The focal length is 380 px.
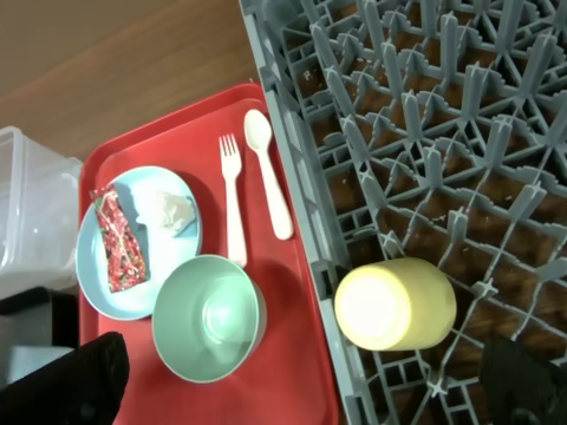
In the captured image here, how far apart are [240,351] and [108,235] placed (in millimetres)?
226

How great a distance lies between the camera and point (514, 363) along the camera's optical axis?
0.256ft

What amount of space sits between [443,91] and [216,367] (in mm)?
354

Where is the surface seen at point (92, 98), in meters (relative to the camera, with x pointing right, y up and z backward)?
(-0.289, 0.173, -0.594)

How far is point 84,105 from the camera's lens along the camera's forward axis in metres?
0.60

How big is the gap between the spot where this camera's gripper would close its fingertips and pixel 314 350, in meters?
0.29

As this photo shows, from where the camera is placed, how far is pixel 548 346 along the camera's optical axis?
0.957ft

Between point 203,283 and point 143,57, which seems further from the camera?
point 143,57

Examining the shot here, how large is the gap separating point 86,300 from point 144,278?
88 millimetres

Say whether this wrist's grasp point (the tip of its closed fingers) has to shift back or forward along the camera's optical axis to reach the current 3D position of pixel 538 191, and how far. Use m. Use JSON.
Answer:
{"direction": "forward", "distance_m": 0.152}

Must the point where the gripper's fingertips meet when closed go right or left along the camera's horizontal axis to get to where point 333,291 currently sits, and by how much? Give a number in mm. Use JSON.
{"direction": "right", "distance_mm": 34}

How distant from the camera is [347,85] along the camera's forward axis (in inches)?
16.46

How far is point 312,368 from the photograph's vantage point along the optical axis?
14.28 inches

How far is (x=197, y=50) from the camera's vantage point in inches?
21.01

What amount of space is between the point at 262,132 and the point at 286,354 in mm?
241

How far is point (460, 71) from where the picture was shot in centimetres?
37.2

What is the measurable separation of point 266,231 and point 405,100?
0.20 m

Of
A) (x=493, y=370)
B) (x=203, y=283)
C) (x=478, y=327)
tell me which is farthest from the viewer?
(x=203, y=283)

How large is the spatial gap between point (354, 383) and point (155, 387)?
26.1 centimetres

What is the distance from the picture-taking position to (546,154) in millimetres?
315

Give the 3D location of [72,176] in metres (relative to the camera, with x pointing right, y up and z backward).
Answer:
(-0.292, 0.050, -0.546)

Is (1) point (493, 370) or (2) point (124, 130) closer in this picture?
(1) point (493, 370)

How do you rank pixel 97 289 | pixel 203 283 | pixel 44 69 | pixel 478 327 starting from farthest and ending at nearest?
1. pixel 44 69
2. pixel 97 289
3. pixel 203 283
4. pixel 478 327

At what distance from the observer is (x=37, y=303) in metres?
0.52

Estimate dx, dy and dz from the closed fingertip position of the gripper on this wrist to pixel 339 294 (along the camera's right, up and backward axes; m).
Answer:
(0.035, -0.023, -0.174)

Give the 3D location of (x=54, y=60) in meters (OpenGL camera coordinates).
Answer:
(-0.381, 0.254, -0.655)
